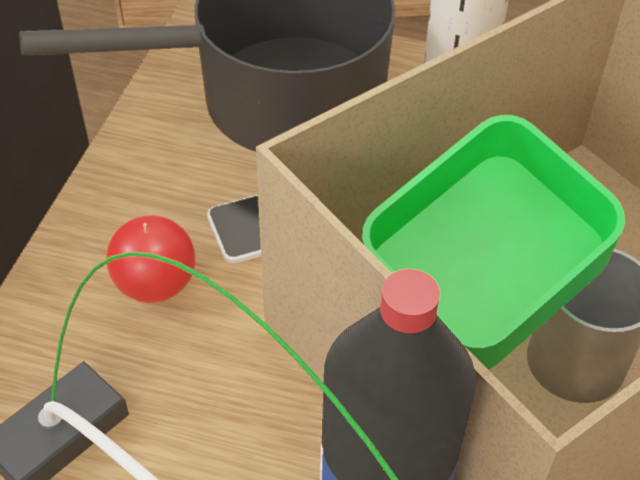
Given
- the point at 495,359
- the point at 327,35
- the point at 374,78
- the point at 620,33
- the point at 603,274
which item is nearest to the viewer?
the point at 495,359

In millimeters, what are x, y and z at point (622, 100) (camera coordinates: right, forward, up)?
(290, 950, 134)

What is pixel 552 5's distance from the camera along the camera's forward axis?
32.40 inches

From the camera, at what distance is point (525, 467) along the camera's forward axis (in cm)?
59.5

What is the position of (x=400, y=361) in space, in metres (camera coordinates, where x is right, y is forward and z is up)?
(0.043, 0.527, -0.064)

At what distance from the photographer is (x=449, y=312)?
0.767 meters

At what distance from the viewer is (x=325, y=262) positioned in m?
0.702

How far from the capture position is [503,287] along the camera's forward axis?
77.2 centimetres

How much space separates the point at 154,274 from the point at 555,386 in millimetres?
349

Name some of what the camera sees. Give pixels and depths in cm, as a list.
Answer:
- mug [588,349]: 77.1 cm
- bin [499,233]: 79.1 cm

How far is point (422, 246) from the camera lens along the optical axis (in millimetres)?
792

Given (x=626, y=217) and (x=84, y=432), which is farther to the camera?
(x=626, y=217)

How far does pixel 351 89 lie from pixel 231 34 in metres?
0.198

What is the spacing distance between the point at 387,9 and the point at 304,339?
386 mm

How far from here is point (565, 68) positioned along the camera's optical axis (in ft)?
2.963

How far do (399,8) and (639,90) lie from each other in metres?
1.702

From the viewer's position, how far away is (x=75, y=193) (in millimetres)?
977

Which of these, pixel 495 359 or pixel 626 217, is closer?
pixel 495 359
